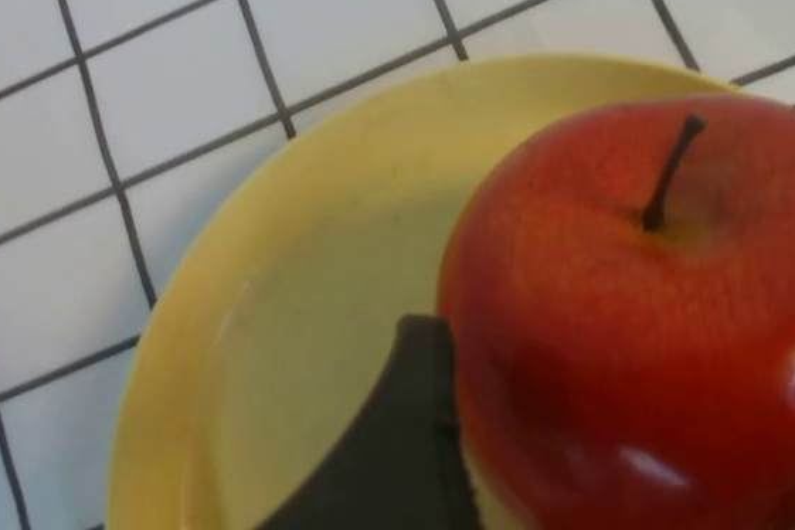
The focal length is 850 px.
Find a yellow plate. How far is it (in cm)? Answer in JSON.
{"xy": [267, 345], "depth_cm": 22.1}
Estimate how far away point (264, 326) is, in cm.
22.2
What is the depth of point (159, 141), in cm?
24.5
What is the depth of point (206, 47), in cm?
24.9
